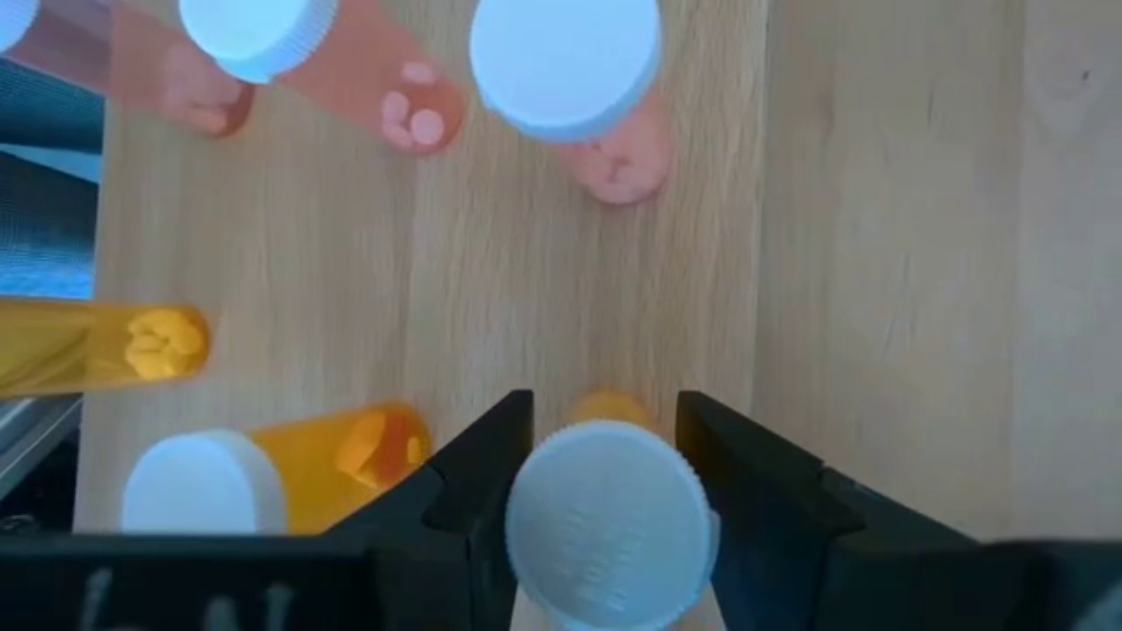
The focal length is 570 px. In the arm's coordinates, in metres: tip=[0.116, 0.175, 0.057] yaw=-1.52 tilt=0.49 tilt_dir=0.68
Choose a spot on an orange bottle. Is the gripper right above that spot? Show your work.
Orange bottle: pixel (609, 509)
Where the gripper would land: (614, 405)
Error right in the picture ≈ 0.008 m
Error up in the picture ≈ -0.007 m
Picture right, in the arm's axes = (cos(yaw), sin(yaw)) = (cos(-1.52), sin(-1.52)) = (0.051, -0.999)
Picture up, in the arm's axes = (-sin(yaw), cos(yaw)) = (0.999, 0.051)
Move = error right × picture right + error up × picture up = 0.008 × (0.051, -0.999) + (-0.007) × (0.999, 0.051) = (-0.007, -0.008) m
Goal = tip + move = (0.116, 0.175) + (-0.007, -0.008) = (0.109, 0.167) m
Distance to move = √((-0.007)² + (-0.008)²) = 0.011 m
Lined up (within 0.02 m)? 0.011 < 0.02, so yes
